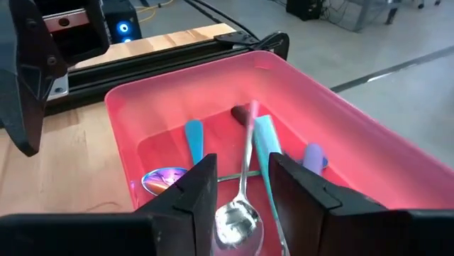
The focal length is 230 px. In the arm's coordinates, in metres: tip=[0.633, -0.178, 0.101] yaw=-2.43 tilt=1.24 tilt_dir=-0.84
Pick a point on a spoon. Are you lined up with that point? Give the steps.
Spoon: at (238, 224)
Spot straight below the gripper: (250, 249)
Offset right in the image ≈ -0.008 m
Offset up in the image ≈ 0.017 m
Image right, in the arm's axes = (cos(yaw), sin(yaw)) = (cos(-2.43), sin(-2.43)) = (-0.757, -0.653)
Image up, in the arm's axes = (-sin(yaw), cos(yaw)) = (0.653, -0.757)
Move = offset right * image right + offset up * image up = -0.008 * (-0.757, -0.653) + 0.017 * (0.653, -0.757) = (0.017, -0.008) m
Target = tip + move = (0.633, -0.178) + (0.017, -0.008) = (0.650, -0.186) m
Distance to move = sqrt(0.017^2 + (-0.008)^2) = 0.019 m
Lined up (within 0.02 m)? 0.019 < 0.02, so yes
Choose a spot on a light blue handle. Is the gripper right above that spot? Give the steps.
Light blue handle: at (193, 126)
Spot straight below the gripper: (250, 249)
Offset right in the image ≈ -0.058 m
Offset up in the image ≈ 0.140 m
Image right, in the arm's axes = (cos(yaw), sin(yaw)) = (cos(-2.43), sin(-2.43)) = (-0.757, -0.653)
Image up, in the arm's axes = (-sin(yaw), cos(yaw)) = (0.653, -0.757)
Move = offset right * image right + offset up * image up = -0.058 * (-0.757, -0.653) + 0.140 * (0.653, -0.757) = (0.135, -0.068) m
Target = tip + move = (0.633, -0.178) + (0.135, -0.068) = (0.768, -0.246) m
Distance to move = sqrt(0.135^2 + (-0.068)^2) = 0.151 m
Lined up (within 0.02 m)? 0.151 >= 0.02, so no
